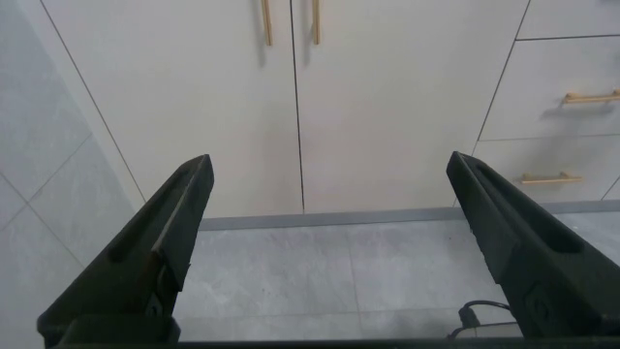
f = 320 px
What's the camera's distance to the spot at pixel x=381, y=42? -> 58.3 centimetres
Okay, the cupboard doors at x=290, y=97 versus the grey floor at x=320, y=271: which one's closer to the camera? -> The cupboard doors
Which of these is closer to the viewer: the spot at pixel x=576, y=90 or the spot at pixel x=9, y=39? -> The spot at pixel x=9, y=39
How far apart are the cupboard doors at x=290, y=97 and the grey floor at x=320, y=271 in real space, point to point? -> 49.0 centimetres
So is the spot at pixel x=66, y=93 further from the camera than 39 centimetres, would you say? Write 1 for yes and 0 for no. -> 1
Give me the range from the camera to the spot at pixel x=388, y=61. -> 60.9 centimetres
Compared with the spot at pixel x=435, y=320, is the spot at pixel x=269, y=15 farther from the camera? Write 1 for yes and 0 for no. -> 0
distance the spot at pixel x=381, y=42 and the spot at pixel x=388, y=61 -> 4.2 centimetres
